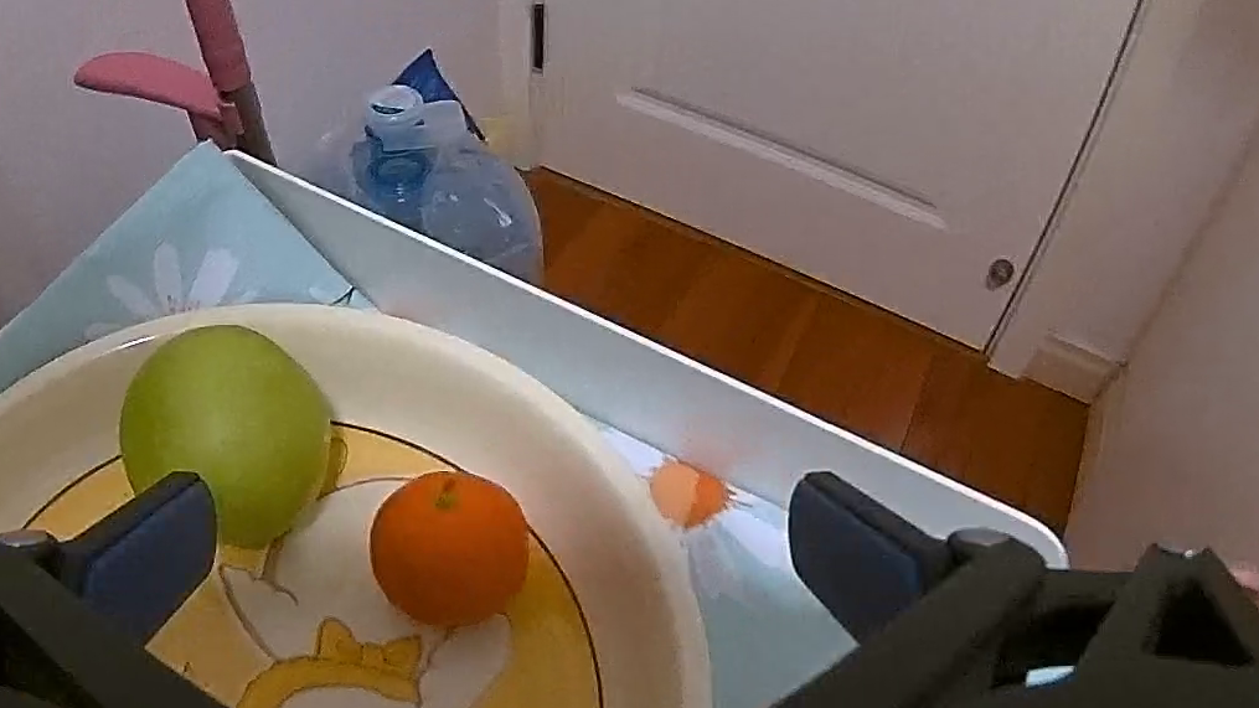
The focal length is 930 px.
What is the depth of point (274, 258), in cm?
27.5
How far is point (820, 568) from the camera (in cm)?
11.9
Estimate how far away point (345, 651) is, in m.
0.205
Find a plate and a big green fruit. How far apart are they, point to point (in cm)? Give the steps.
Plate: pixel (293, 635), depth ≈ 20.8 cm
Big green fruit: pixel (223, 404), depth ≈ 19.8 cm
Offset in the image plane ≈ 6.0 cm
Depth offset = 20.8 - 19.8 = 1.0 cm
Distance = sqrt(offset in the image plane^2 + depth offset^2) = sqrt(6.0^2 + 1.0^2) = 6.1 cm
